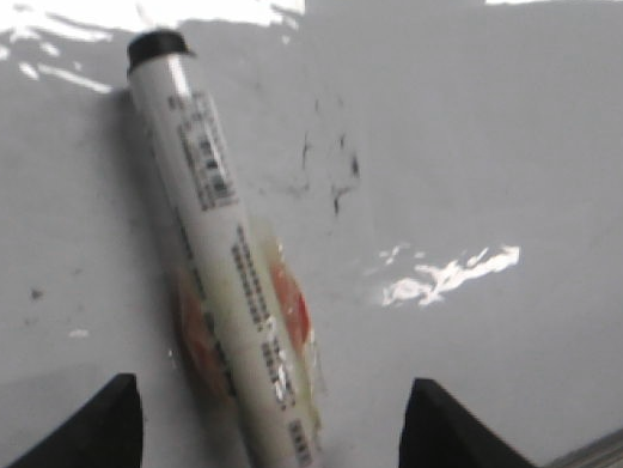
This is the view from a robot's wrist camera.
How much farther forward along the gripper's axis is the marker located at 234,303 than the fingertips? In inches, please.
0.6 inches
What is the vertical displacement of the marker located at 234,303 from the gripper axis in the gripper frame? In inches, please.
Up 0.7 inches
